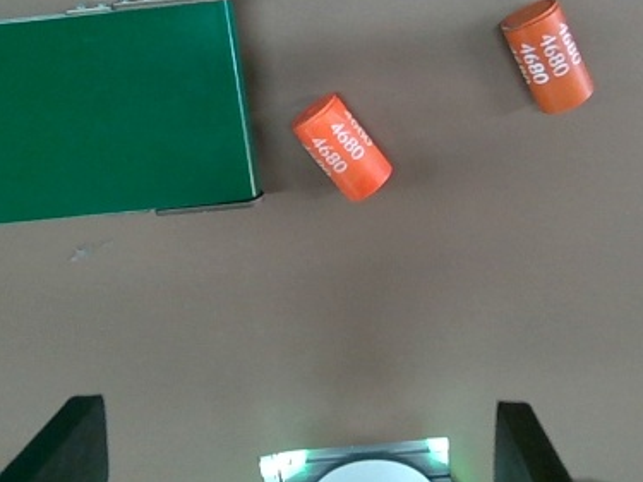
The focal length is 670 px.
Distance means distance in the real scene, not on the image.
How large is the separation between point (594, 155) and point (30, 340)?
55.3 centimetres

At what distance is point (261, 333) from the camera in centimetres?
65.4

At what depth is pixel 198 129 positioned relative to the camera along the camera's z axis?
0.488 m

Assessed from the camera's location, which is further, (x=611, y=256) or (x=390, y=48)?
(x=611, y=256)

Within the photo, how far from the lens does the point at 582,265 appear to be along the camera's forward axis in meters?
0.615

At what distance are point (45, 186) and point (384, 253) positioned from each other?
291mm

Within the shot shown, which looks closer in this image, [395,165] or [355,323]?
[395,165]

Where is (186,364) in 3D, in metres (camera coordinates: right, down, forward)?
(-0.132, 0.119, 0.671)

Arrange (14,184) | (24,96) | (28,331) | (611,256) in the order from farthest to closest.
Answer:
(28,331) > (611,256) > (14,184) > (24,96)

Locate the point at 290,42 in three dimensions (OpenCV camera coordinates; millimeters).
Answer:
(-25, -160, 524)

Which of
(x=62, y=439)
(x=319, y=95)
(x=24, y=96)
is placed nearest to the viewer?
(x=62, y=439)

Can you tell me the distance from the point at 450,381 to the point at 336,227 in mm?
207

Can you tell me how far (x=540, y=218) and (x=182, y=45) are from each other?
34.6 cm

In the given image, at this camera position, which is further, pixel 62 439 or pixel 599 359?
pixel 599 359

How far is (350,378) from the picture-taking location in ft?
2.221

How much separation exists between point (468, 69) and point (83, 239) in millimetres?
371

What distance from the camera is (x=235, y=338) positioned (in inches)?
25.83

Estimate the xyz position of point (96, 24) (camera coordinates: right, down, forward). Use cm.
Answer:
(-15.5, -14.9, 45.2)

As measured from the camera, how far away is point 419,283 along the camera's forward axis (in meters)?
0.626

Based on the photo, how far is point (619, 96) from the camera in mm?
540

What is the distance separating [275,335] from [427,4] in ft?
1.110

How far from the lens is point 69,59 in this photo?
46.3 centimetres

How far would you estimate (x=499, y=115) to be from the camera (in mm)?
550
